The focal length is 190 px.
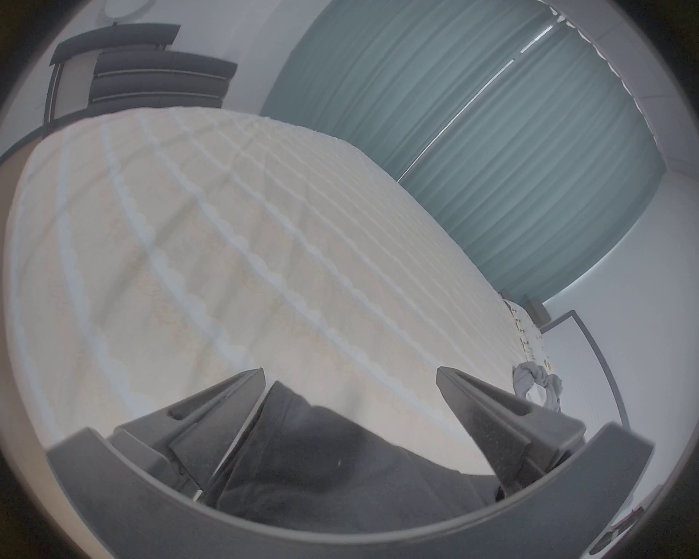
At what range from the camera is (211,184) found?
0.199m

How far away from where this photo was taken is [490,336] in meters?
0.507

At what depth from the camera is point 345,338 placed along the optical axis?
0.645 ft

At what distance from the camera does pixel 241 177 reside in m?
0.244

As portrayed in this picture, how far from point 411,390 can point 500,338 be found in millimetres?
616

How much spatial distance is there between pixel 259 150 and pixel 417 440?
55.2 centimetres

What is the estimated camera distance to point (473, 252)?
1404 millimetres

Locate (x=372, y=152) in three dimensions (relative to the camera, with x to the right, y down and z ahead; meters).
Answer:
(0.196, -1.038, 1.349)

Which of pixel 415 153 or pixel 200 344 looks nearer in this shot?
pixel 200 344

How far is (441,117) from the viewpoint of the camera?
3.324 ft

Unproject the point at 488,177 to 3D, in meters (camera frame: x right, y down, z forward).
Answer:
(1.038, -0.760, 1.089)

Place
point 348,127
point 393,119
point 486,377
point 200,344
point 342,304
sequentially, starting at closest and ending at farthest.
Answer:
point 200,344
point 342,304
point 486,377
point 393,119
point 348,127

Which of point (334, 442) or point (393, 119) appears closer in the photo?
point (334, 442)

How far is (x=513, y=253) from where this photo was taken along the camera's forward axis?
49.52 inches

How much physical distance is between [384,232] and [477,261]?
1.425 meters

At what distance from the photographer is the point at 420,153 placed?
121.3 centimetres

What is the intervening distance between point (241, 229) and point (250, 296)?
3.42 inches

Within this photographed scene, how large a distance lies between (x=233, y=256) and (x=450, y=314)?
17.02 inches

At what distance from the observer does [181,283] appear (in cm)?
12.5

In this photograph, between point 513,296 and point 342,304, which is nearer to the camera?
point 342,304

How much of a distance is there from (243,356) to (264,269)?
0.090m

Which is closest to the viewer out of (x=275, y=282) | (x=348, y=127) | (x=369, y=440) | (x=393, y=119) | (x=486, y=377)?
(x=369, y=440)

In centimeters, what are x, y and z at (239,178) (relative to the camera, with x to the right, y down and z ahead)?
(-16.4, -15.4, 23.9)
